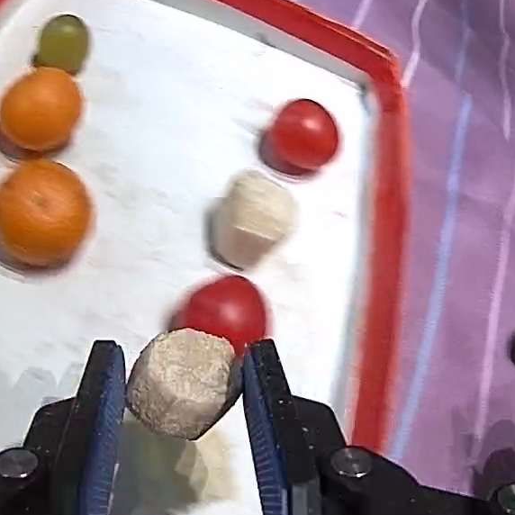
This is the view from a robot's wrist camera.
Query: Not the length, the width: how wide is the beige chunk? Tell me briefly.
Result: Best guess: 1.1 inches.
Query: From the camera, how far is the beige chunk? Tell me briefly.
Result: The camera is 4.6 inches from the beige chunk.
Query: Estimate the distance from the camera to the red-rimmed tray. Tell me briefly.
Result: The depth is 9.6 inches.
